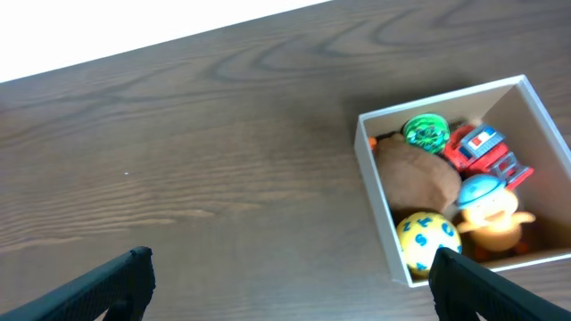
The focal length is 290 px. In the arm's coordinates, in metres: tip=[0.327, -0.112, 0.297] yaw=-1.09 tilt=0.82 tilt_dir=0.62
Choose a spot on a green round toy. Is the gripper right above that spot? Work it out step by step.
Green round toy: at (426, 130)
Spot straight below the gripper: (319, 268)
Offset right in the picture ≈ 0.136 m
Offset up in the picture ≈ 0.156 m
Picture right, in the arm's axes = (cos(yaw), sin(yaw)) = (cos(-1.09), sin(-1.09)) = (0.462, -0.887)
Picture up, in the arm's axes = (-sin(yaw), cos(yaw)) = (0.887, 0.462)
Move = offset right × picture right + offset up × picture up = 0.136 × (0.462, -0.887) + 0.156 × (0.887, 0.462) = (0.201, -0.049) m
Goal = tip + move = (0.327, -0.112) + (0.201, -0.049) = (0.528, -0.161) m
Length of the move = √(0.201² + (-0.049)²) = 0.207 m
Lined up (within 0.02 m)? 0.207 ≥ 0.02, so no
